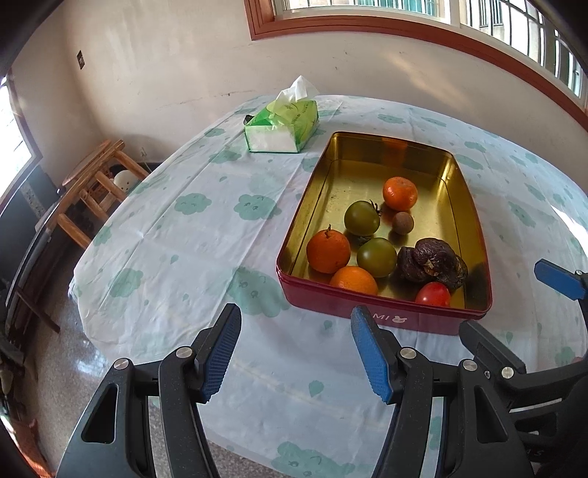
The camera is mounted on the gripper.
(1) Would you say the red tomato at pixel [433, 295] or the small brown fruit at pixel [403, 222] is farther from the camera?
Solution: the small brown fruit
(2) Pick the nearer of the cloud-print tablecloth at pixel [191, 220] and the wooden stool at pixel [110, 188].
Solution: the cloud-print tablecloth
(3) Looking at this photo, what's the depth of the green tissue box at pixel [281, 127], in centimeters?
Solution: 31.7 centimeters
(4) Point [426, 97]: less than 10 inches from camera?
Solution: no
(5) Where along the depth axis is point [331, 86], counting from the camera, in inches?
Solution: 26.9 inches
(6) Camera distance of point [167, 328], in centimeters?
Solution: 19.3 centimeters
